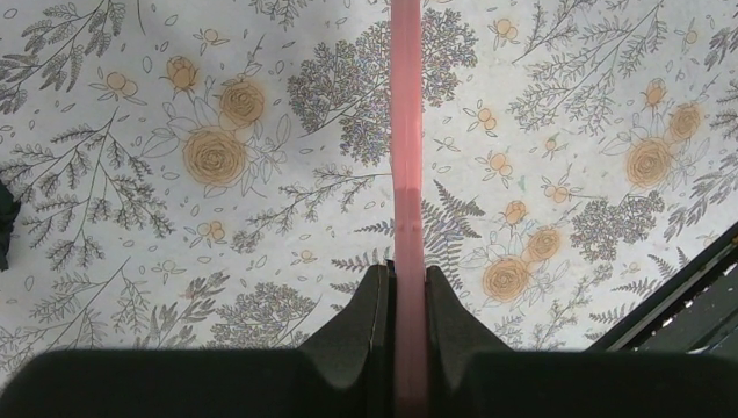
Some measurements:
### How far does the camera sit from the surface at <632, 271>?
41.1 centimetres

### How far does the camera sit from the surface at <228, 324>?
38.3 centimetres

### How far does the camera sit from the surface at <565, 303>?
41.3 centimetres

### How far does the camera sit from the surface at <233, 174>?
34.7 centimetres

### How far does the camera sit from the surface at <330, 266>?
37.7 centimetres

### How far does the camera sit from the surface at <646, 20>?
34.2 centimetres

